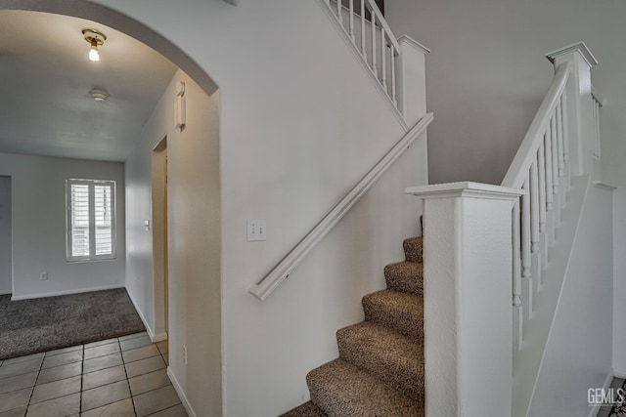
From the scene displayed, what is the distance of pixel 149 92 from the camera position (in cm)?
262

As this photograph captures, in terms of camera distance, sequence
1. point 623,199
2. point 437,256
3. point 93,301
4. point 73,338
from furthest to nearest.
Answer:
point 93,301, point 73,338, point 623,199, point 437,256

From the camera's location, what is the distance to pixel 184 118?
6.62ft

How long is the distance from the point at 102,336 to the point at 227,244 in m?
3.08

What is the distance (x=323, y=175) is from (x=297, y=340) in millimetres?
973

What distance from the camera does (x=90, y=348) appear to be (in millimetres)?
3145

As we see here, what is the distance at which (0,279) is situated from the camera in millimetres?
5168

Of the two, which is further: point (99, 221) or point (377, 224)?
point (99, 221)

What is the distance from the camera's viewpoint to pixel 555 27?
2.56 meters

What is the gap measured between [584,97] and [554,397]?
1777mm

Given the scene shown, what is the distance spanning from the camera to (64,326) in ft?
12.2

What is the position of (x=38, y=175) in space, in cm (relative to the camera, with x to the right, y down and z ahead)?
(-471, -57, 504)

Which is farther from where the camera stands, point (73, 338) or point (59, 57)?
point (73, 338)

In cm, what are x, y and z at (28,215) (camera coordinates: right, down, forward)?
(-480, 12, 496)

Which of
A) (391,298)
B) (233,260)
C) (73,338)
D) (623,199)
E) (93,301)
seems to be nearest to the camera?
(233,260)

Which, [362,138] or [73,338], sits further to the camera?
[73,338]

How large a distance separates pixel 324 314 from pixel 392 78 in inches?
74.1

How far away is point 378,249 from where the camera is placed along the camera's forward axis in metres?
2.09

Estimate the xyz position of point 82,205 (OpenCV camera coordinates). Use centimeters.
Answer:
(-427, -5, 545)

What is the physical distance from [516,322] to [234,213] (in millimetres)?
1377

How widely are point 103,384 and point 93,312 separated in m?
2.26

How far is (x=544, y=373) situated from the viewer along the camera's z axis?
1.28 meters

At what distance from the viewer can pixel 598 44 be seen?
2.41 m
